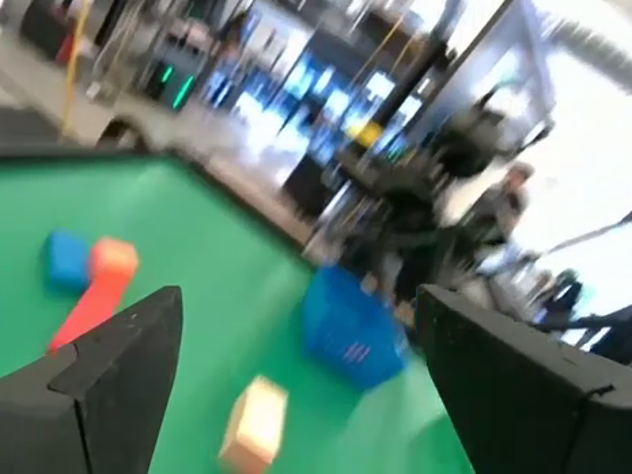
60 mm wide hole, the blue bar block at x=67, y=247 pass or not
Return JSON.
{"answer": true}
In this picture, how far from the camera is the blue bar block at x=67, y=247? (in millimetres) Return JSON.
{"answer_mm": 365}
